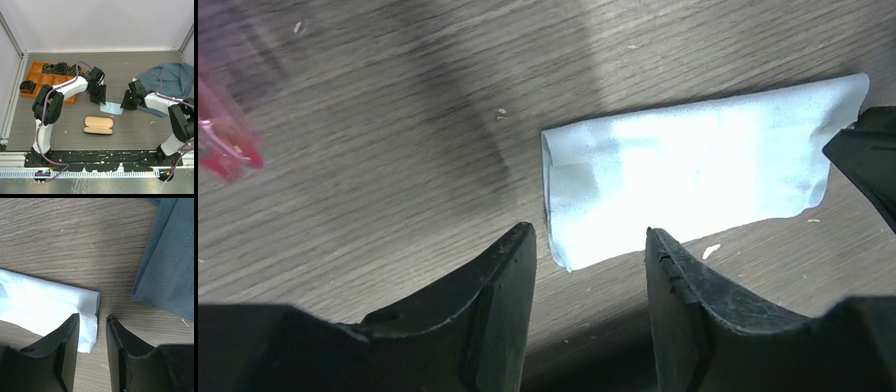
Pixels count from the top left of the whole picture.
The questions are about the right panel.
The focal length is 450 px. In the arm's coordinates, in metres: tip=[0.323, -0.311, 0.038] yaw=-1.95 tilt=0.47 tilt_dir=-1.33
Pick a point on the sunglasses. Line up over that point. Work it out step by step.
Sunglasses: pixel (203, 108)
Going straight down, the gripper lands at: (569, 198)
Error right in the picture ≈ -0.090 m
Error up in the picture ≈ 0.053 m
Picture right, in the arm's axes = (cos(yaw), sin(yaw)) = (cos(-1.95), sin(-1.95)) = (-0.370, -0.929)
Picture up, in the arm's axes = (-sin(yaw), cos(yaw)) = (0.929, -0.370)
Move = error right * picture right + error up * picture up = -0.090 * (-0.370, -0.929) + 0.053 * (0.929, -0.370) = (0.083, 0.064) m
Target = tip + move = (0.323, -0.311) + (0.083, 0.064) = (0.406, -0.247) m
Length of the move = sqrt(0.083^2 + 0.064^2) = 0.105 m
Lined up already (within 0.02 m)? 0.105 >= 0.02, so no
